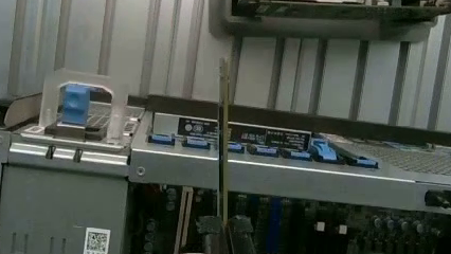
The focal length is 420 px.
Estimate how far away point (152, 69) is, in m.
0.380
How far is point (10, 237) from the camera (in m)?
0.220
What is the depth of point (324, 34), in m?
0.385
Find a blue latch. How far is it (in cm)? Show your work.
Pixel: (76, 94)
Opposite edges: (74, 124), (77, 84)
Size in pixels = √((77 - 74)² + (124 - 84)²) = 40 px
Physical size ≈ 2.2 cm
Distance = focal length × physical size / size in pixels = 420 × 2.2 / 40 = 23.1 cm
